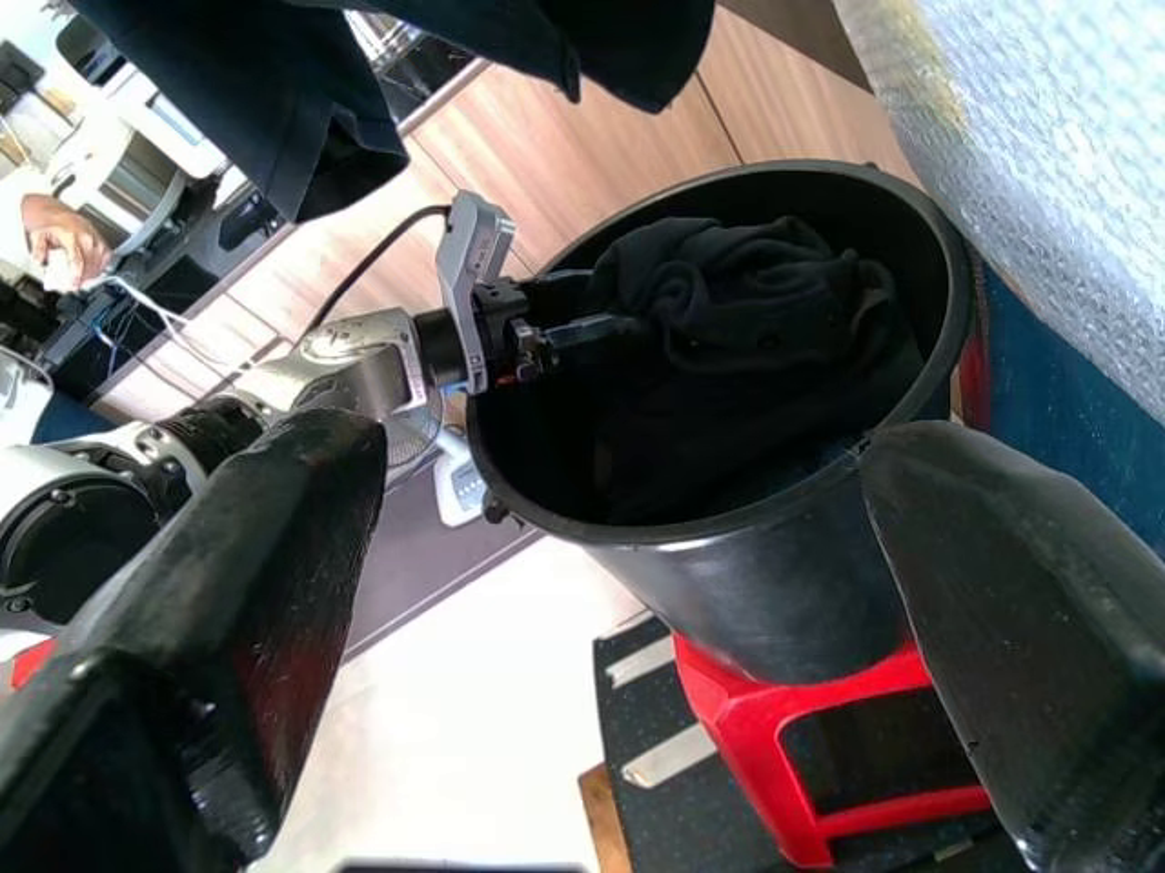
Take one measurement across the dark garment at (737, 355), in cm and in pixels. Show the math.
Real span ≈ 19.8 cm
Endpoints: (581, 393), (902, 316)
Apparent span = √((902 − 581)² + (393 − 316)²) = 330 px
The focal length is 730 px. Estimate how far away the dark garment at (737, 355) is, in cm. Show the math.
Distance from the camera = focal length × real span ÷ apparent span = 730 × 19.8 ÷ 330 = 43.8 cm
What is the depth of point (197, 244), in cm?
130.3
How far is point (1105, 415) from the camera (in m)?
0.29
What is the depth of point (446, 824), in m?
1.07
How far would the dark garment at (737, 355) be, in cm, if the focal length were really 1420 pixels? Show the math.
Distance from the camera = focal length × real span ÷ apparent span = 1420 × 19.8 ÷ 330 = 85.2 cm
